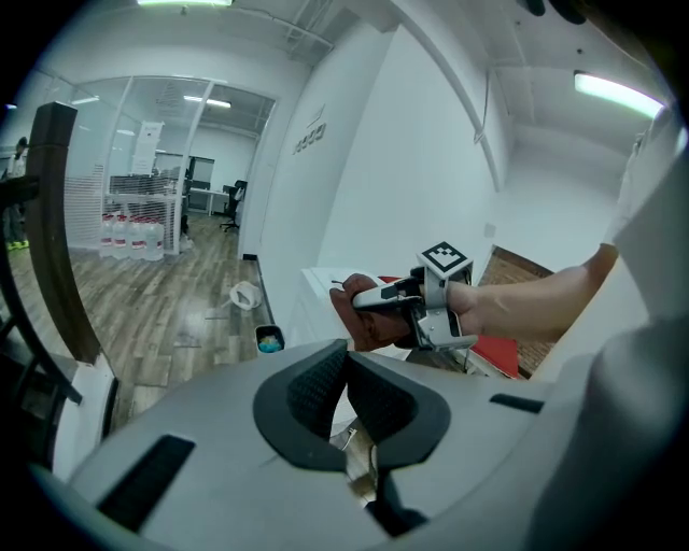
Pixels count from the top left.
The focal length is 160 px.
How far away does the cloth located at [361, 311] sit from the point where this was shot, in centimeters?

25.3 cm.

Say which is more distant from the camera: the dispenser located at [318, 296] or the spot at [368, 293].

The dispenser located at [318, 296].

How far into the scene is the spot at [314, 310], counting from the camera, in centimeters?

33.6 cm.

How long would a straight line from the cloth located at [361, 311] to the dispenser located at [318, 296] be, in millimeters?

112 mm.

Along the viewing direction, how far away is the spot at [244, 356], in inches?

35.8 in.

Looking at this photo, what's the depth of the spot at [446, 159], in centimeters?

81.2 cm.

